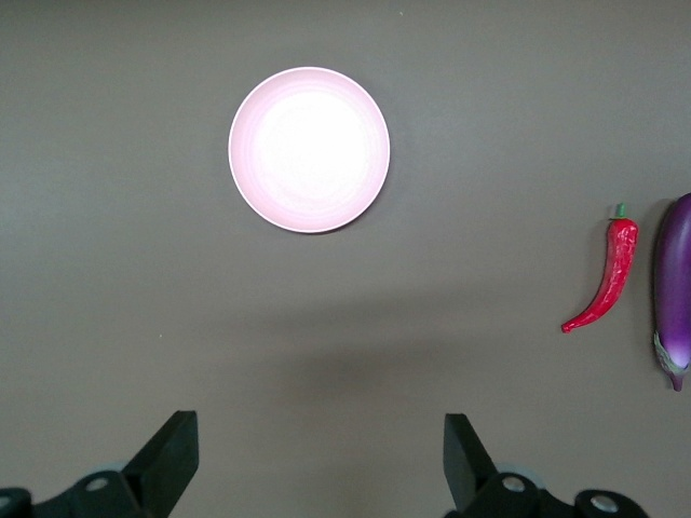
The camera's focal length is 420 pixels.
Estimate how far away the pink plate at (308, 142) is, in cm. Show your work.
Physical size ~ 19.8 cm
Edges: (309, 67), (309, 232)
Apparent size = 232 - 67 = 165 px
Distance from the camera = focal length * physical size / apparent size = 420 * 19.8 / 165 = 50.4 cm
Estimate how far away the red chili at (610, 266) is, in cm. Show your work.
Physical size ~ 14.1 cm
Edges: (584, 325), (632, 221)
Apparent size = sqrt((632 - 584)**2 + (325 - 221)**2) = 115 px
Distance from the camera = focal length * physical size / apparent size = 420 * 14.1 / 115 = 51.5 cm
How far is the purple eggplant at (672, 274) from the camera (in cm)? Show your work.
Physical size ~ 22.9 cm
Edges: (672, 206), (672, 382)
Apparent size = 382 - 206 = 176 px
Distance from the camera = focal length * physical size / apparent size = 420 * 22.9 / 176 = 54.6 cm
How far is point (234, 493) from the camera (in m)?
0.590
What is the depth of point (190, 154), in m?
0.536
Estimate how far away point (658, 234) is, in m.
0.528
